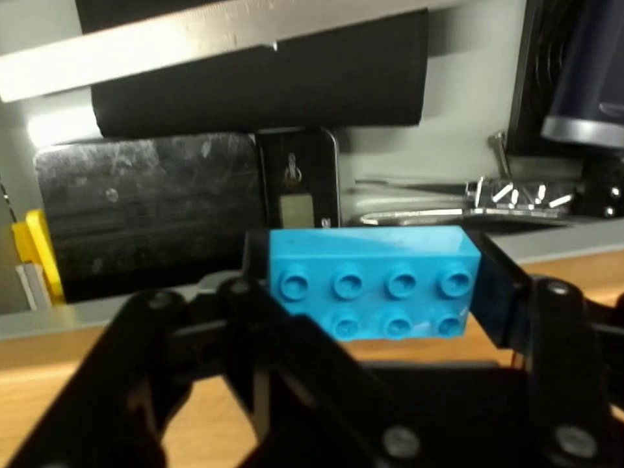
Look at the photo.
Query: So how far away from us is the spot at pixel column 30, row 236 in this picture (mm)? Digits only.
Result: 349
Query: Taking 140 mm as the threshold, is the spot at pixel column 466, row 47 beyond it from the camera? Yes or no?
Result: Yes.
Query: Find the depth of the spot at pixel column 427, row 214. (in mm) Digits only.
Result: 338
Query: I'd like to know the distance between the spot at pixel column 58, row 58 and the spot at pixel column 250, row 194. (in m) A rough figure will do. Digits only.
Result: 0.15
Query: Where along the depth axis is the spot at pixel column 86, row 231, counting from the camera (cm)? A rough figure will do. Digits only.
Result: 33
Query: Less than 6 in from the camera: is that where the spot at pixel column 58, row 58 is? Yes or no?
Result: No.
